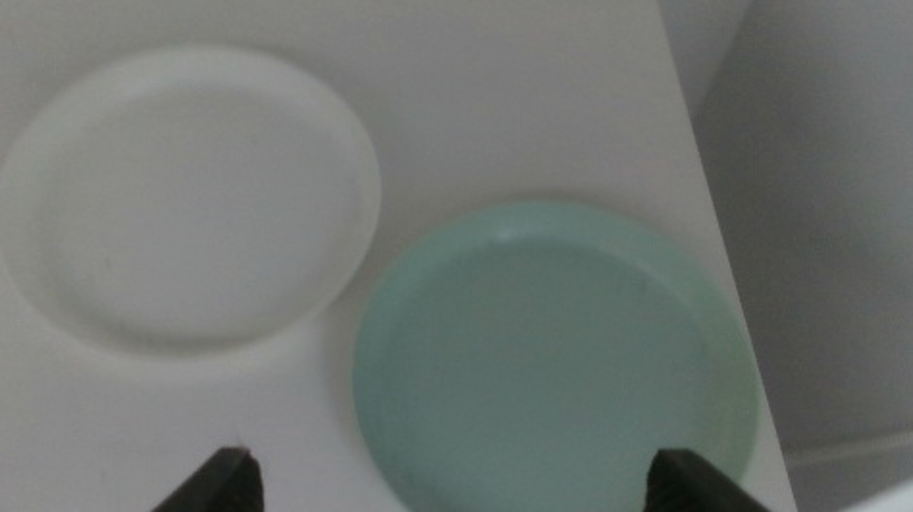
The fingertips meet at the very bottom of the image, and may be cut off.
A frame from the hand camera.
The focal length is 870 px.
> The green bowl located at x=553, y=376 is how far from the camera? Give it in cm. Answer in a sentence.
The camera is 42 centimetres from the green bowl located at x=553, y=376.
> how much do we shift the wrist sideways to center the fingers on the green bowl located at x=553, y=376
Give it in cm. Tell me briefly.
Estimate: 6 centimetres to the right.
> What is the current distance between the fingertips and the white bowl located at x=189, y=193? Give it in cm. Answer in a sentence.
It's 37 centimetres.
